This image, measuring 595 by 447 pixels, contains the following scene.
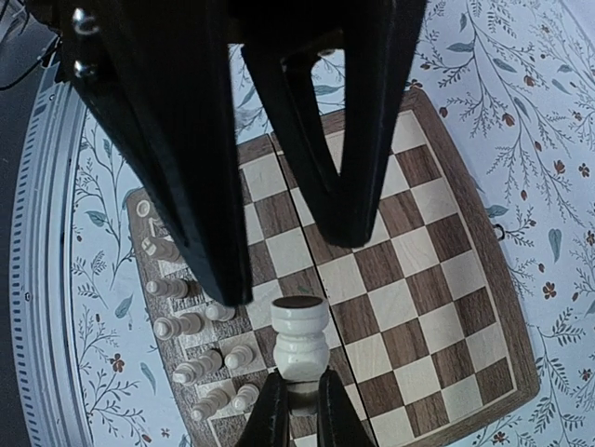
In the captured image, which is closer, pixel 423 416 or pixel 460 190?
pixel 423 416

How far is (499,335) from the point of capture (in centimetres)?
20.1

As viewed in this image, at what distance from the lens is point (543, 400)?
0.201 m

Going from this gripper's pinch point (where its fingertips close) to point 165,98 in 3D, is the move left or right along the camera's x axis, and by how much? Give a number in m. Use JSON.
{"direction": "left", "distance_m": 0.020}

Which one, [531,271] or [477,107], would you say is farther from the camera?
[477,107]

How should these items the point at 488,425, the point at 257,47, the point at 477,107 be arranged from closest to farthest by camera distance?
1. the point at 257,47
2. the point at 488,425
3. the point at 477,107

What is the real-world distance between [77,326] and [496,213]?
0.424 m

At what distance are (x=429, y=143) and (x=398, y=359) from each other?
17.0cm

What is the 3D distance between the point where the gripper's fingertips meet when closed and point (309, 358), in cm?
1.8

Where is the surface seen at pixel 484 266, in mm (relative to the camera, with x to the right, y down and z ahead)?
(143, 35, 214)

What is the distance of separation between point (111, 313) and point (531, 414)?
41.1 centimetres

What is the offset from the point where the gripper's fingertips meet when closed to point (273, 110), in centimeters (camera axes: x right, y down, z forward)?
(-1.0, -8.9, 0.6)

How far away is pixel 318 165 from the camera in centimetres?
9.4

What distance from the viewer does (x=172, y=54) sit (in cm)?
3.6

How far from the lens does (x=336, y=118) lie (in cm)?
25.3

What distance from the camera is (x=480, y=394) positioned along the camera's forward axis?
19.2 cm

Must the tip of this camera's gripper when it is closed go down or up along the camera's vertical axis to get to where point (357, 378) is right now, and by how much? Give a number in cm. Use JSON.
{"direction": "down", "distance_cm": 6.0}

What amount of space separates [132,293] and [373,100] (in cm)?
27.9

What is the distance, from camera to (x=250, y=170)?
249 mm

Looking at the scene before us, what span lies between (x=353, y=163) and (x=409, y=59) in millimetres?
30

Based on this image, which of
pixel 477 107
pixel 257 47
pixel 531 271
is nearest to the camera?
pixel 257 47

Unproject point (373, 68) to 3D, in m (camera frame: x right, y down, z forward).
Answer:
(0.017, -0.034, 0.064)

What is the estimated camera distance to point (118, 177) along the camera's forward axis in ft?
0.962

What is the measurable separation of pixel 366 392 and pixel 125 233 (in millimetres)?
257

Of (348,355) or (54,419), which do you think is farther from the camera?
(54,419)

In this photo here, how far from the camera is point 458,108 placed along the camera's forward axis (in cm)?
27.0

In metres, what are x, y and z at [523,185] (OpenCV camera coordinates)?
(0.212, -0.033, 0.247)
